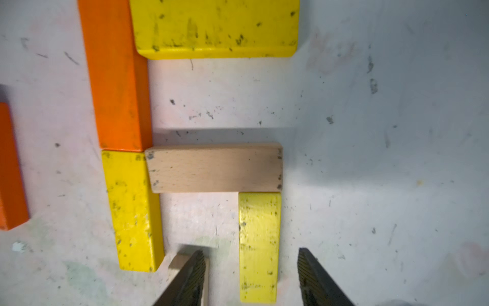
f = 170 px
the orange wooden bar at (116, 76) approach depth from fingertips (mm): 48
fingertips to the yellow wooden bar at (134, 211) (mm): 87
left or right from the fingertips to the orange wooden bar at (116, 76): left
the orange wooden bar at (116, 76) vertical displacement from TCP boresight, wrist camera (mm; positive means up): 83
